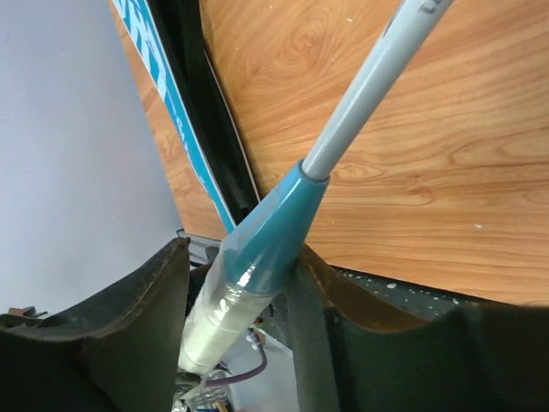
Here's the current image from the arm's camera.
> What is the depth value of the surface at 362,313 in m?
0.079
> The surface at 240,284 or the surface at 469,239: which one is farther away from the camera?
surface at 469,239
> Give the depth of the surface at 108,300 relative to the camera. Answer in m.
0.081
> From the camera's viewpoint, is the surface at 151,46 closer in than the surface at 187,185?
yep
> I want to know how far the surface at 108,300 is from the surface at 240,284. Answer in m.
0.049
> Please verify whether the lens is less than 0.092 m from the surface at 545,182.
nope
